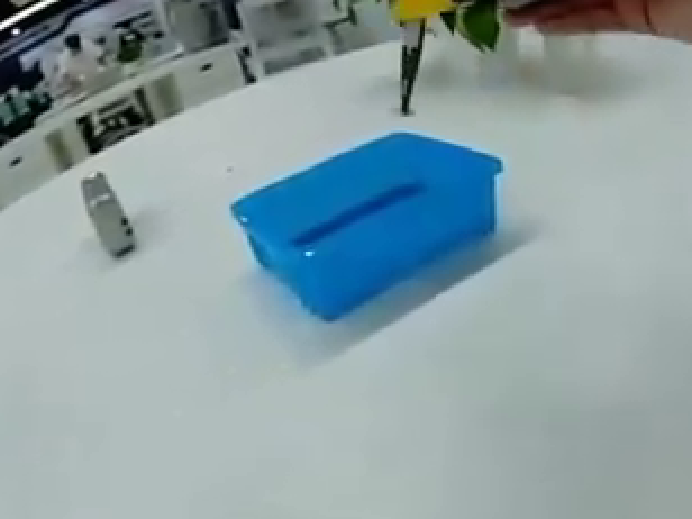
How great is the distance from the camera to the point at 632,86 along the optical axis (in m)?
0.62

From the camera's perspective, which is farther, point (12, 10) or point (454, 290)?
point (12, 10)

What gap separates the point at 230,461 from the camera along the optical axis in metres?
0.22

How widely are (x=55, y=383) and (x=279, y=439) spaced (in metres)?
0.20

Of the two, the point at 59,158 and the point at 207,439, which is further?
the point at 59,158

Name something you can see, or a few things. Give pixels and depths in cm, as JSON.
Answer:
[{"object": "container", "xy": [371, 219], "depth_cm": 38.8}]

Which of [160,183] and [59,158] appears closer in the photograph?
[160,183]

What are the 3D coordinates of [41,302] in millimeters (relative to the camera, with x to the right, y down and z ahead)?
(-319, 34, 424)

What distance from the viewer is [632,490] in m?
0.16

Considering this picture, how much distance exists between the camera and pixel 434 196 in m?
0.40

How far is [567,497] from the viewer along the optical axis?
16.7cm

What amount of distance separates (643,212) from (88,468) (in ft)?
1.44

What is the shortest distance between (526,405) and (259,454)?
0.446 feet

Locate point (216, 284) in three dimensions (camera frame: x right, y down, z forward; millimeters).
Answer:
(-101, 18, 363)

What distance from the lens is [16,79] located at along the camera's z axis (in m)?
4.10

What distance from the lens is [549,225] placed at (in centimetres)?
33.5

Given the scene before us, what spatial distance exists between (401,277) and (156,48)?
5.53m

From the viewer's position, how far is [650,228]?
1.023 ft
